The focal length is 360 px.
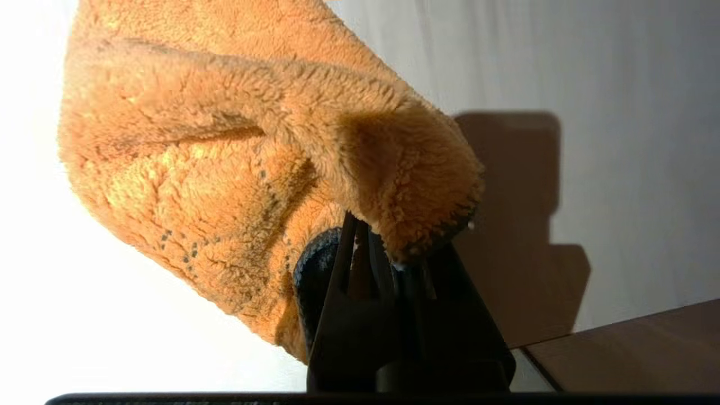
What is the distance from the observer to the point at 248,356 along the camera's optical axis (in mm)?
173

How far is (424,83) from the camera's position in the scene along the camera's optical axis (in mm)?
157

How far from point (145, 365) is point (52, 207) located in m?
0.086

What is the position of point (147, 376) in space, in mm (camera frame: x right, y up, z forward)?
(-104, -84, 175)

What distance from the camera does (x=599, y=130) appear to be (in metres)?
0.158

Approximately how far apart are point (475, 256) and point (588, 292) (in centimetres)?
5.8

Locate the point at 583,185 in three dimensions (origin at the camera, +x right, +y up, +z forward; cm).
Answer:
(10.0, 0.8, 16.1)

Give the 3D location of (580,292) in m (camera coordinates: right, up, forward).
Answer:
(0.104, -0.042, 0.170)

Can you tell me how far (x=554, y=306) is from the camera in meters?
0.171

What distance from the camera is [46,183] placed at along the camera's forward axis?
165 millimetres

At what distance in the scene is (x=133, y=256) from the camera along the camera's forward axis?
169 millimetres

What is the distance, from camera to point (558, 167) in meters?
0.160

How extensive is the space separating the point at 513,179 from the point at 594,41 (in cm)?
6.8

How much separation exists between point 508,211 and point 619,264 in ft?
0.197

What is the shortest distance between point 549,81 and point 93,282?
0.228m

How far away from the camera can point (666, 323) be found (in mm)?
171

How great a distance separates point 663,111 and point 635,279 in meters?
0.077

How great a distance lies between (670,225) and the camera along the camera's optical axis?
164mm
